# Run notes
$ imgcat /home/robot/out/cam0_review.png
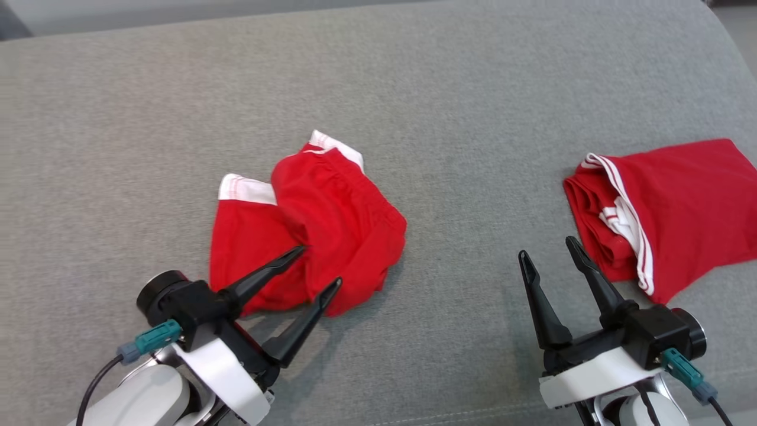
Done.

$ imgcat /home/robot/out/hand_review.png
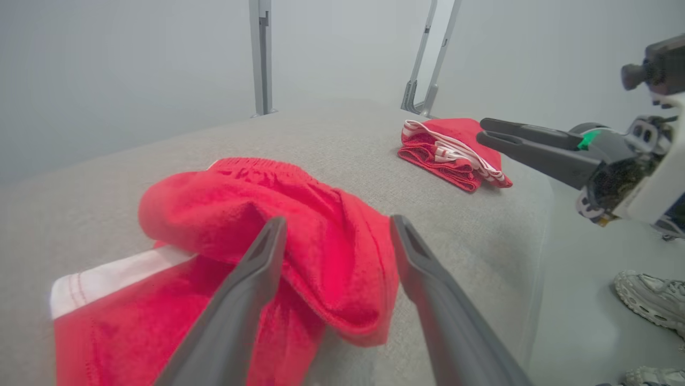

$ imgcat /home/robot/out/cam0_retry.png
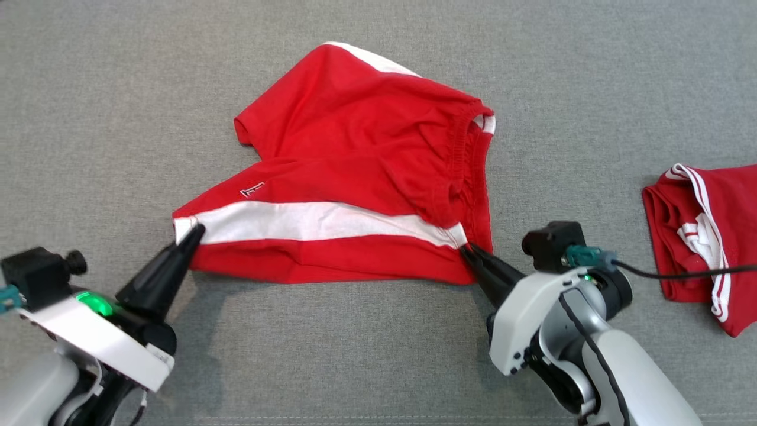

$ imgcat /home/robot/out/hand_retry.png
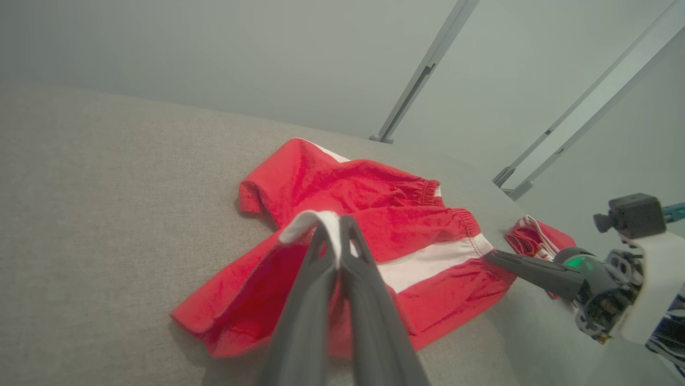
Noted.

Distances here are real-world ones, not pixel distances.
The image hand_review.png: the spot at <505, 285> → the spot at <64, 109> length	75 cm
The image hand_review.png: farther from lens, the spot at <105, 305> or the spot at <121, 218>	the spot at <121, 218>
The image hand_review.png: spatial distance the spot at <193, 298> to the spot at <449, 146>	35 cm
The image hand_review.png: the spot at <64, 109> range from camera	46 cm
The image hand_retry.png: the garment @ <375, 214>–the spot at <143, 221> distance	20 cm
